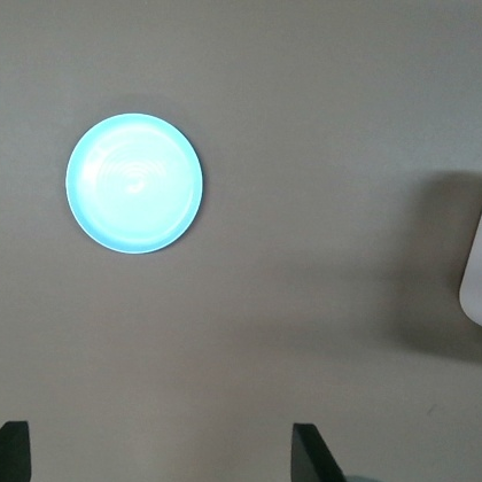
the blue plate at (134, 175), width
182mm

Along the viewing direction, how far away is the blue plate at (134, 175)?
606mm

